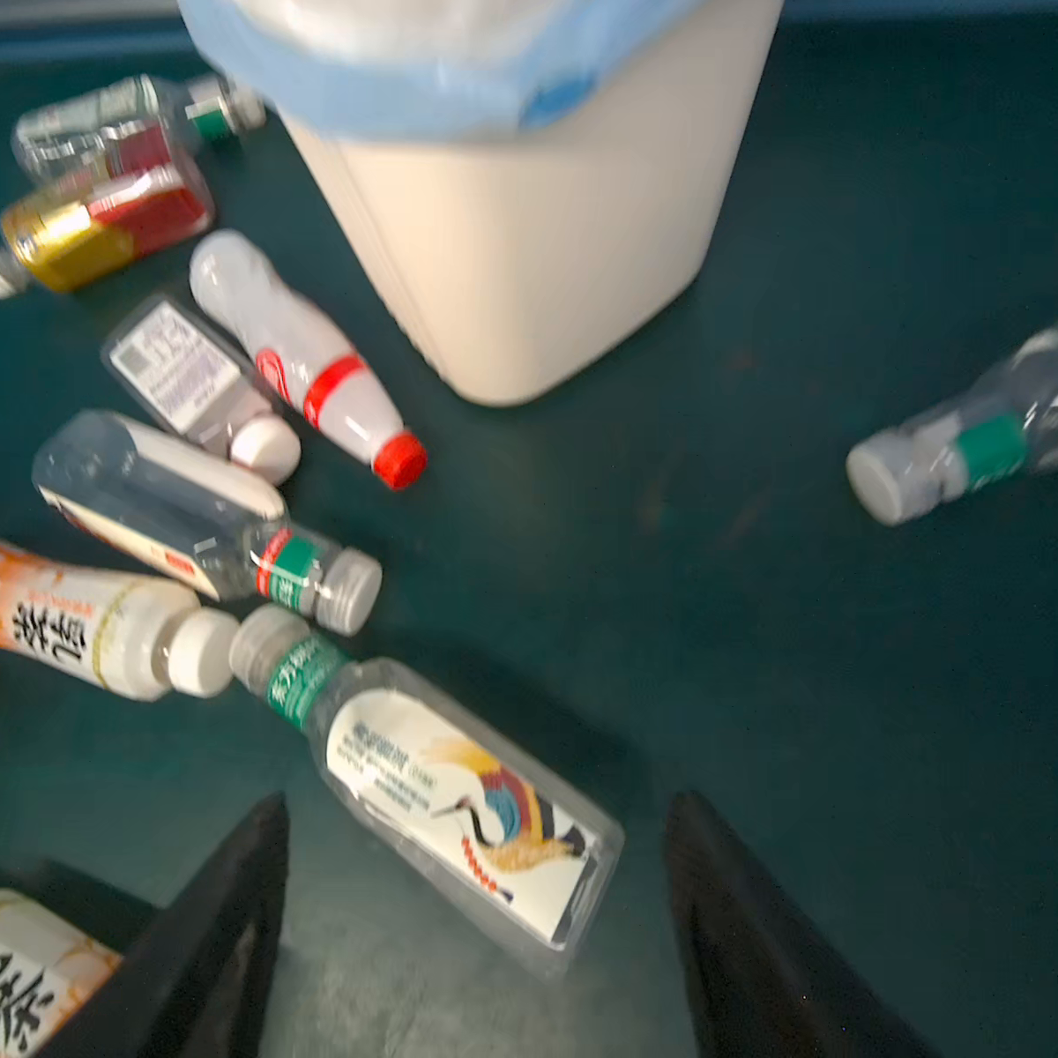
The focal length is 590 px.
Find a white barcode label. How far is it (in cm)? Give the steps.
Position in the image: (170, 358)
Opposite edges: (143, 396), (205, 334)
Size in pixels = sqrt((205 - 143)**2 + (396 - 334)**2) = 88 px
Real size ~ 5.5 cm
Distance = focal length * real size / size in pixels = 590 * 5.5 / 88 = 36.9 cm
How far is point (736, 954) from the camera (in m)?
0.072
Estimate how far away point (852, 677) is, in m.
0.286
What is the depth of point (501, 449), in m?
0.369
